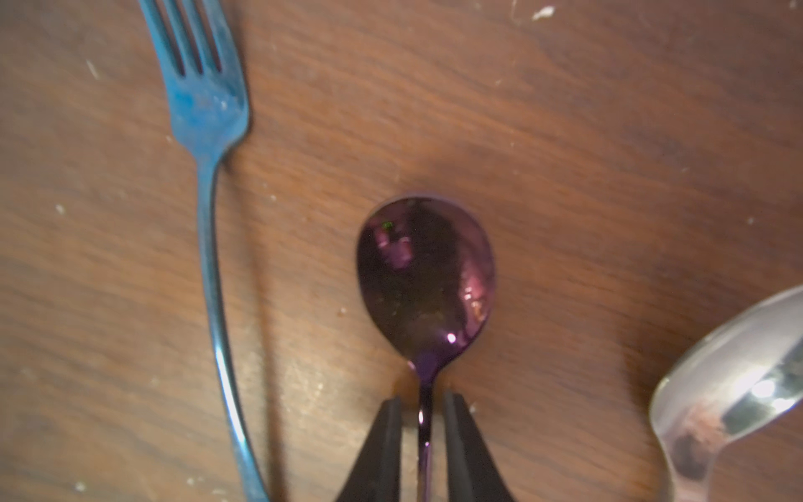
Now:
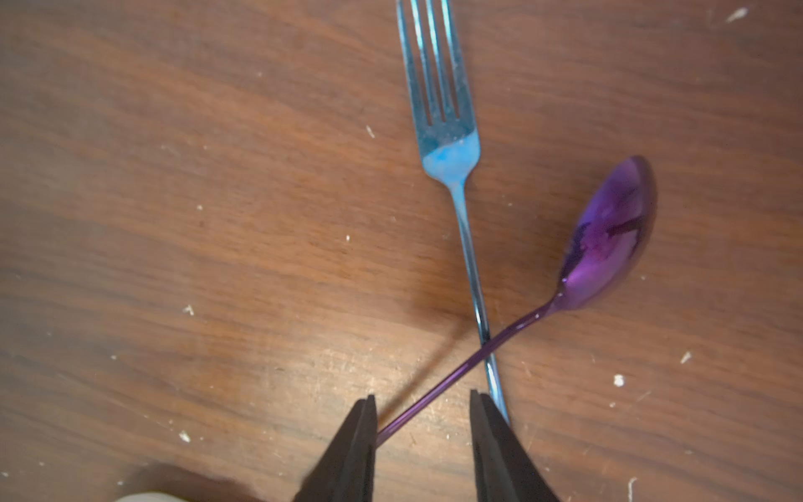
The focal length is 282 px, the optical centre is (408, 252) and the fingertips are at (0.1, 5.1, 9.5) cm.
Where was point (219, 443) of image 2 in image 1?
out of view
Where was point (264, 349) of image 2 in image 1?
out of view
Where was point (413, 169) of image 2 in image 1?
[150, 131]
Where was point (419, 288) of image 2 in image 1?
[156, 290]
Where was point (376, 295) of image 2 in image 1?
[98, 291]
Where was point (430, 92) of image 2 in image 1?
[178, 29]
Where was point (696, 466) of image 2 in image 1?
out of view
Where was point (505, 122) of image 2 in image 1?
[270, 91]
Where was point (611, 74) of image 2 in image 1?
[399, 54]
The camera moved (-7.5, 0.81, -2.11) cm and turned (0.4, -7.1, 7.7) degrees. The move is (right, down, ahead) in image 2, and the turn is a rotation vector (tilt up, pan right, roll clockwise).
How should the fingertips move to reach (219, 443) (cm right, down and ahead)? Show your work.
Match in image 1: out of view, so can't triangulate
Depth: about 15.0 cm
Right of the camera: about -10.1 cm
Down from the camera: about 9.5 cm
Offset = (right, down, depth) - fingertips = (-10.1, 9.5, 15.0) - (0.1, 5.1, 9.5) = (-10.2, 4.4, 5.5) cm
Is that point where the fingertips would close? no
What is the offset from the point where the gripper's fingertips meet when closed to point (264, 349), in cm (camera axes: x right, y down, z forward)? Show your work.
Match in image 1: out of view, so can't triangulate
Depth: about 13.9 cm
Right of the camera: about -7.2 cm
Down from the camera: about 4.5 cm
Offset = (right, down, depth) - fingertips = (-7.2, 4.5, 13.9) - (0.1, 5.1, 9.5) = (-7.3, -0.6, 4.4) cm
Is that point where the fingertips would close? no
